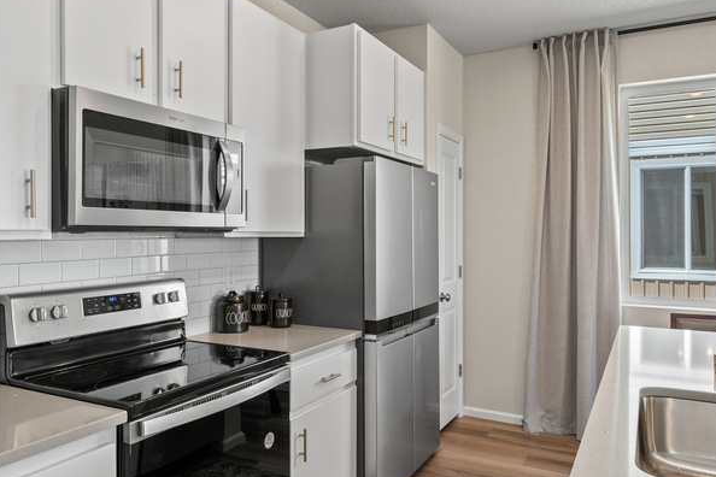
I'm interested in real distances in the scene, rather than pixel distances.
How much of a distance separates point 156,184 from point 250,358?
0.70 meters

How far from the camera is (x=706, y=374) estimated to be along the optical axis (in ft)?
5.86

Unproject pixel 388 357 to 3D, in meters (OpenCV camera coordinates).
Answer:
(0.15, 0.58, 2.79)

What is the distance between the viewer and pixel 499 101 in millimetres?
4114

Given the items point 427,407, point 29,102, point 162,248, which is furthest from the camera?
point 427,407

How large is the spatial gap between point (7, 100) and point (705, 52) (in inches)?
149

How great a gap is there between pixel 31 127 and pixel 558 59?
10.9ft

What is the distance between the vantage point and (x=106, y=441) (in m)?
1.45

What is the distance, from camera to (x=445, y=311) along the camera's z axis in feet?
12.8

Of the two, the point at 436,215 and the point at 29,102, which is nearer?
the point at 29,102

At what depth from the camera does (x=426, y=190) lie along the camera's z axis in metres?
3.26

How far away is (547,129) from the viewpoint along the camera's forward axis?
3.85 meters

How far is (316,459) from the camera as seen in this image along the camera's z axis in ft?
7.73

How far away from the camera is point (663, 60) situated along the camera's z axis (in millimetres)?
3673

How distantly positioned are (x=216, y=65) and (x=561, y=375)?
2955mm

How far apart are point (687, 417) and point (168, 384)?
4.82 feet

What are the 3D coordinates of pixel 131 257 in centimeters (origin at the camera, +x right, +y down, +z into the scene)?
(-88, 7, 223)

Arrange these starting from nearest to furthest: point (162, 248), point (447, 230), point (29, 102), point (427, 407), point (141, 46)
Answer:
1. point (29, 102)
2. point (141, 46)
3. point (162, 248)
4. point (427, 407)
5. point (447, 230)

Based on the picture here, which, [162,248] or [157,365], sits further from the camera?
[162,248]

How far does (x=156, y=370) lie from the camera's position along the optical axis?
6.22ft

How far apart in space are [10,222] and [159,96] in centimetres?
66

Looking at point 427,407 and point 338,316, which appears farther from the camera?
point 427,407

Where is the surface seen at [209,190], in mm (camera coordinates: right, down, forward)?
(-542, -172, 2076)
